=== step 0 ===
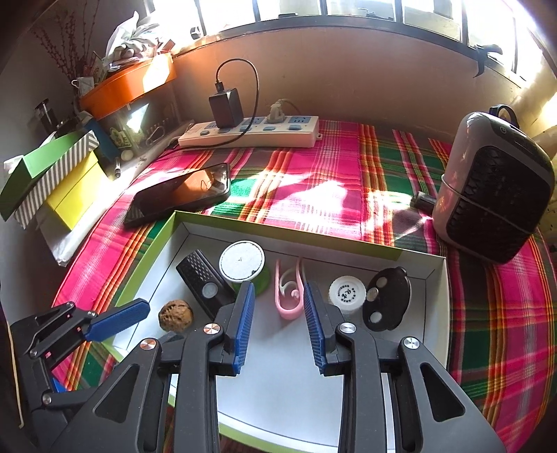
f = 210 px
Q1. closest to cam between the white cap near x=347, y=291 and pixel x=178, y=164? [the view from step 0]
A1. The white cap near x=347, y=291.

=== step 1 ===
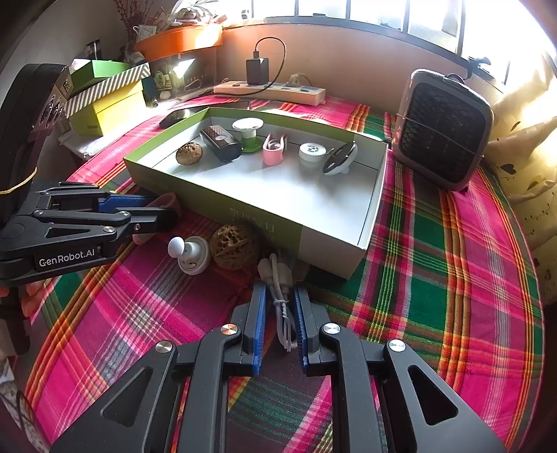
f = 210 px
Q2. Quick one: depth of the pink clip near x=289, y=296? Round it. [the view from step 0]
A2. 0.15 m.

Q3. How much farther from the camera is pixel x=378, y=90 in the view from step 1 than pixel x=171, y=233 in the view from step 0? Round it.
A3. 0.19 m.

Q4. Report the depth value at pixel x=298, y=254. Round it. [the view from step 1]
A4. 0.14 m.

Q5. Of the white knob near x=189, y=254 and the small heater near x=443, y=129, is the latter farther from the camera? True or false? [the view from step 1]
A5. True.

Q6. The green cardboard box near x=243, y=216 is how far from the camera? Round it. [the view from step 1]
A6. 0.14 m.

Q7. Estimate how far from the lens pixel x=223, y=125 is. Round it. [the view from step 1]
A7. 0.27 m.

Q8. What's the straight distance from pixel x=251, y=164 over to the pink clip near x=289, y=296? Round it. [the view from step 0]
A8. 0.21 m.

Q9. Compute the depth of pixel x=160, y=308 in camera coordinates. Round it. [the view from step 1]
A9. 0.12 m.

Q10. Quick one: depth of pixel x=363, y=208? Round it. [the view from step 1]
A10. 0.17 m.

